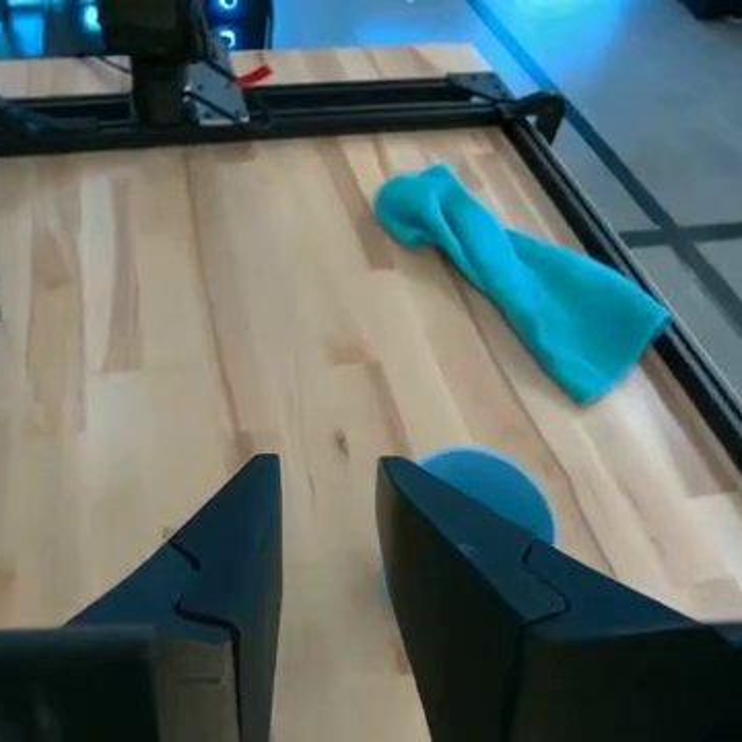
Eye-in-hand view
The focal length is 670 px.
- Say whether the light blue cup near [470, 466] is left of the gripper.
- nope
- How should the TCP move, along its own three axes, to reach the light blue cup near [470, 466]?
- 9.0 cm right / 11.8 cm down / 22.0 cm forward
